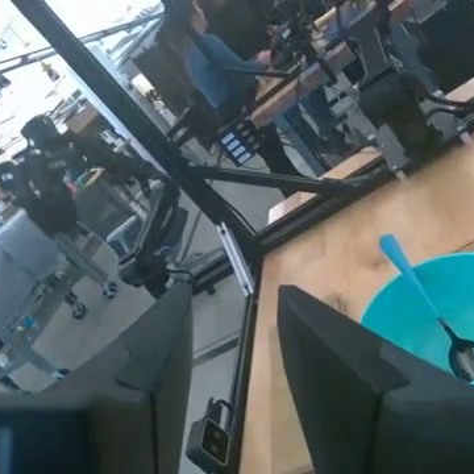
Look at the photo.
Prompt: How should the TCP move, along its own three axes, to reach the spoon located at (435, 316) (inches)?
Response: Shift 9.0 inches to the right, 6.7 inches down and 11.0 inches forward.

